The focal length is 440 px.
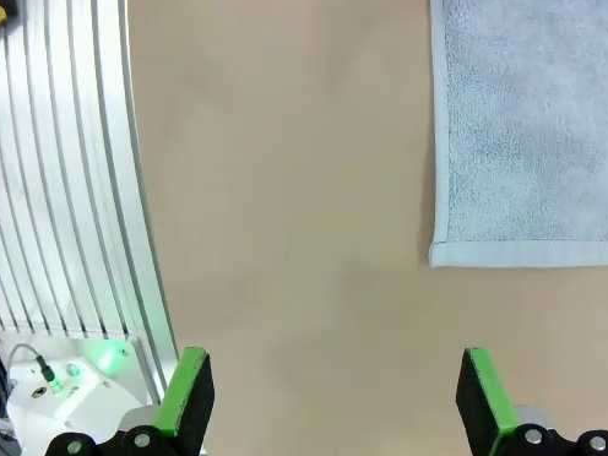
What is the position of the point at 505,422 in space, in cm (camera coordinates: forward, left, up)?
(9.2, -4.8, -4.7)

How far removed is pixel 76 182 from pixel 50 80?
10.9 cm

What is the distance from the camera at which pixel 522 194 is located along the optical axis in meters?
0.23

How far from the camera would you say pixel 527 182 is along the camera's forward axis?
0.23 m

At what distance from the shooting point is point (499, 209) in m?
0.24

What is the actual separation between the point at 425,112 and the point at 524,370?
0.630 feet

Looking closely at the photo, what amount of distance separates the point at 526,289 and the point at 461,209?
0.238 feet

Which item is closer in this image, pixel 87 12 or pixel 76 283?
pixel 87 12

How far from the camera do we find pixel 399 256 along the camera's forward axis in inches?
10.05

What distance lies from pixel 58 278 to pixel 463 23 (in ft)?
1.55

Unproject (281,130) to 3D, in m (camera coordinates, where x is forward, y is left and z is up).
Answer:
(0.237, 0.012, 0.053)

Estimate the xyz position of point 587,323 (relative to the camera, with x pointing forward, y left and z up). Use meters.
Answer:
(0.258, -0.195, -0.065)

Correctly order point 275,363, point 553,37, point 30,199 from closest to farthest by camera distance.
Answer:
point 553,37 < point 275,363 < point 30,199

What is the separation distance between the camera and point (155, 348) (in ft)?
1.53

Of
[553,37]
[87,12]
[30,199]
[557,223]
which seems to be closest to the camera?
[553,37]

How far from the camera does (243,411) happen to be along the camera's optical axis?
30.8cm

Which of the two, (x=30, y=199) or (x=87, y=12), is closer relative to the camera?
(x=87, y=12)

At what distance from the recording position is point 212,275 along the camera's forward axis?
0.27 metres

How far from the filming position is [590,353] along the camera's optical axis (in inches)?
10.46

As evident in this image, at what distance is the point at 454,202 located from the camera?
0.24m

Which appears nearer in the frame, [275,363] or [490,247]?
[490,247]

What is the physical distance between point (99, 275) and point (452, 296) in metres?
0.36

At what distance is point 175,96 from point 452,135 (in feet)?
0.51
